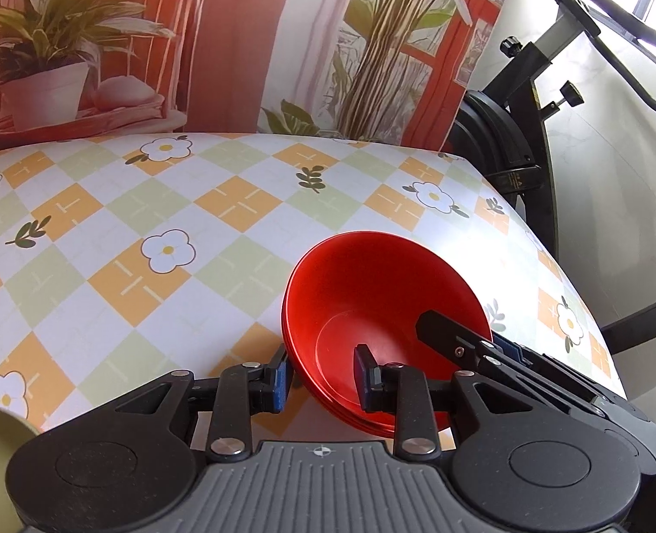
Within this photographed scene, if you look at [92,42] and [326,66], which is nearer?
[92,42]

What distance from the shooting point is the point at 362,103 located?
1.685 ft

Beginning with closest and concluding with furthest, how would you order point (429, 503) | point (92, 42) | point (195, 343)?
point (429, 503), point (195, 343), point (92, 42)

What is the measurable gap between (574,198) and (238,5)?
92.4cm

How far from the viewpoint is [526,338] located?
271mm

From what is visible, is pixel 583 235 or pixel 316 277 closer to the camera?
pixel 316 277

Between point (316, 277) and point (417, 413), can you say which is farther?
point (316, 277)

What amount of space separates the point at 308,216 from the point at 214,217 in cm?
8.2

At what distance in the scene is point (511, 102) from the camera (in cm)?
56.4

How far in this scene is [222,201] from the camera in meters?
0.267

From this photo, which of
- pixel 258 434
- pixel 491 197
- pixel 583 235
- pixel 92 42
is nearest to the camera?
pixel 258 434

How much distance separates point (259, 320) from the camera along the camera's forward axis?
21.0cm

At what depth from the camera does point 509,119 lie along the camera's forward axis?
57.5cm

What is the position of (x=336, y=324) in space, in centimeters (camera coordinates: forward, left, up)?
(18.8, -0.5, -3.4)

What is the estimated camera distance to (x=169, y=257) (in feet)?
0.713

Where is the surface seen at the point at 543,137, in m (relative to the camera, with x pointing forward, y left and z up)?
(0.526, -0.450, 0.272)

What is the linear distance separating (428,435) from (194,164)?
1.010 ft

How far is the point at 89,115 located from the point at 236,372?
45.2cm

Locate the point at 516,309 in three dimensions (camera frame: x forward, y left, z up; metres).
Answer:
(0.292, -0.195, -0.043)

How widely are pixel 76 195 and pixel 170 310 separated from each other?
6.27 inches

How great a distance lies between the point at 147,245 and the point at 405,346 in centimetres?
19.6

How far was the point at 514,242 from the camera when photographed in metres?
0.373

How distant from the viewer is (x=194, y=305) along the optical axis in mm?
201
